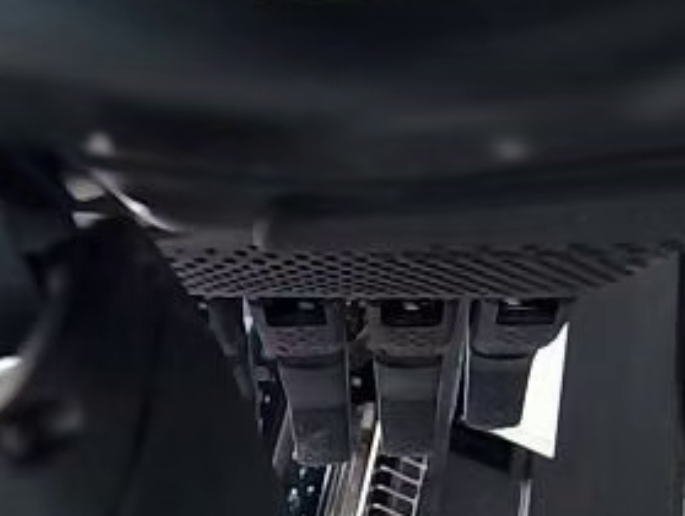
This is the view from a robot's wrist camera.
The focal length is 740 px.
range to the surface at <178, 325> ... 6.6 centimetres.
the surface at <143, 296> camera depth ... 6.3 centimetres.
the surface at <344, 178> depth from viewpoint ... 6.0 centimetres.
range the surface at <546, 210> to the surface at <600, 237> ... 1.0 centimetres.
